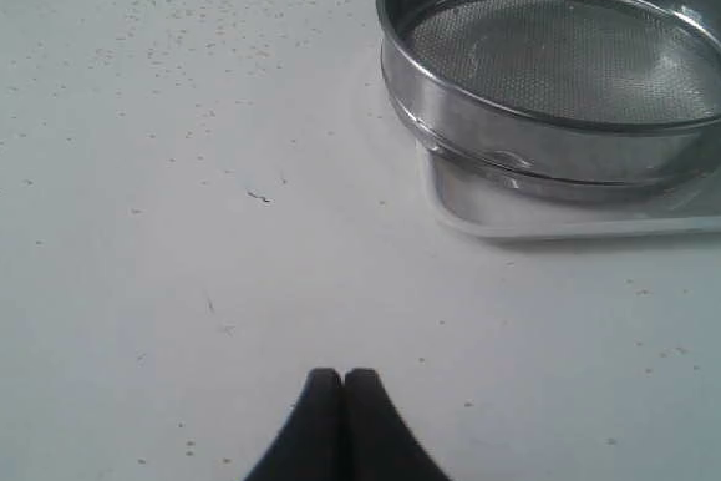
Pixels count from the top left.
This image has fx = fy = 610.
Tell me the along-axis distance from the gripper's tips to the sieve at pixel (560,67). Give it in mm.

266mm

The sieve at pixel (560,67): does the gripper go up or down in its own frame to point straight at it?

up

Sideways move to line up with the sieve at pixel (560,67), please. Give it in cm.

12.8cm right

